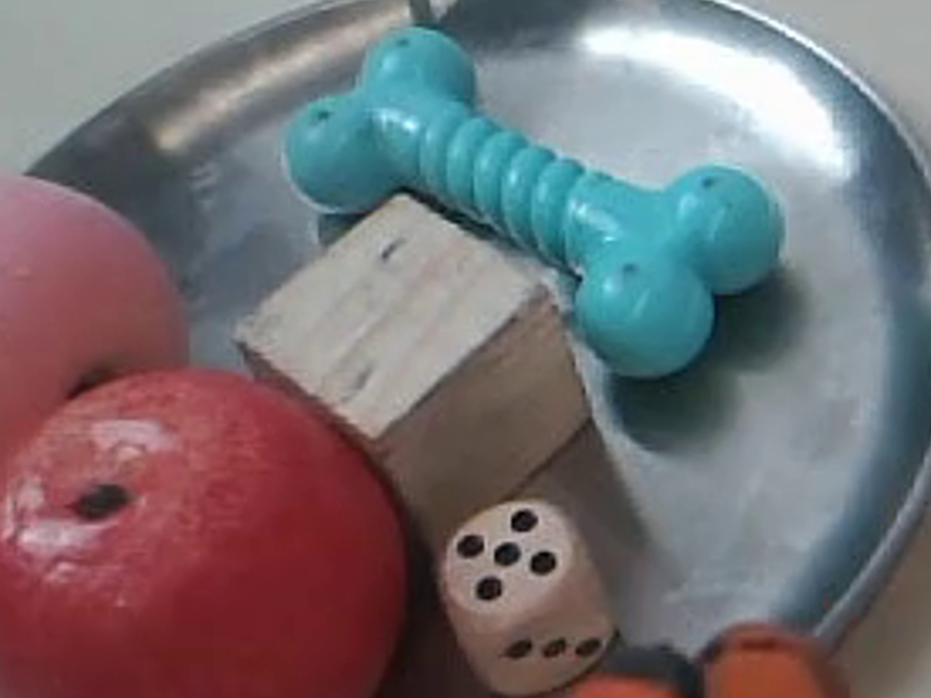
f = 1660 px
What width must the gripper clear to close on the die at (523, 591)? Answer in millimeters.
29 mm

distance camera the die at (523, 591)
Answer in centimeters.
32 cm

